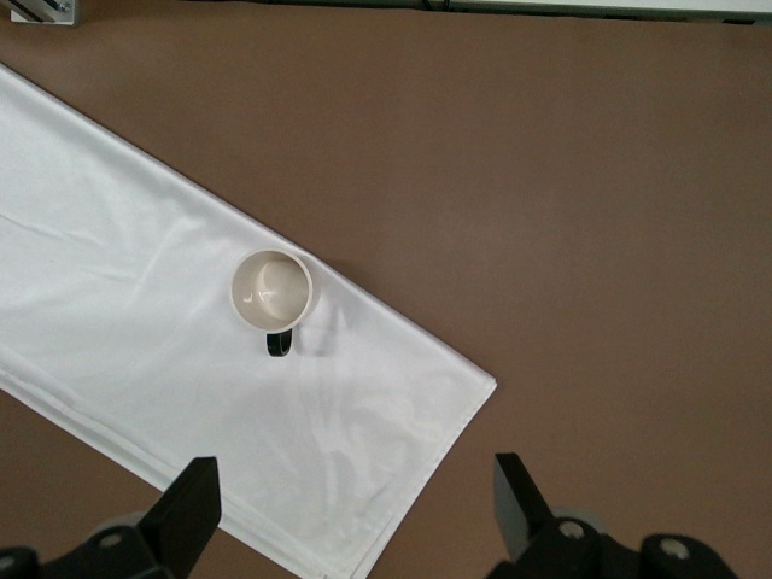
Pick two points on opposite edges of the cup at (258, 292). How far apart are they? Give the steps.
True size ≈ 9.8 cm
Opposite edges: (233, 280), (304, 316)
Size in the image = √((304 - 233)² + (316 - 280)²) = 80 px
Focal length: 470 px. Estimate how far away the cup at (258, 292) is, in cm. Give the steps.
Depth = focal length × true size / size in the image = 470 × 9.8 / 80 = 57.6 cm
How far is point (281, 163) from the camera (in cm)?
59.5
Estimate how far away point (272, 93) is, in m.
0.59
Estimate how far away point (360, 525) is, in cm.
60.0
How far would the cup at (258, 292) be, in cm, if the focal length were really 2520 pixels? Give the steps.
Depth = focal length × true size / size in the image = 2520 × 9.8 / 80 = 308.7 cm
